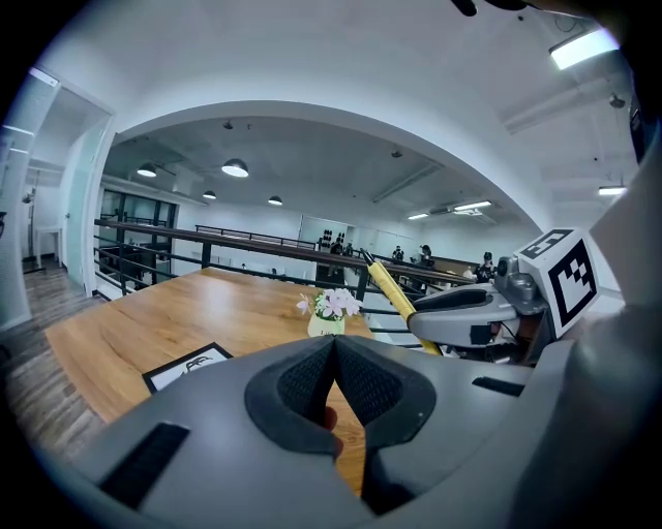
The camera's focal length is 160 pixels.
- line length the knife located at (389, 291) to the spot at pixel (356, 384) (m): 0.10
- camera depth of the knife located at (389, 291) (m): 0.16
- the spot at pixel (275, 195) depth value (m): 4.95
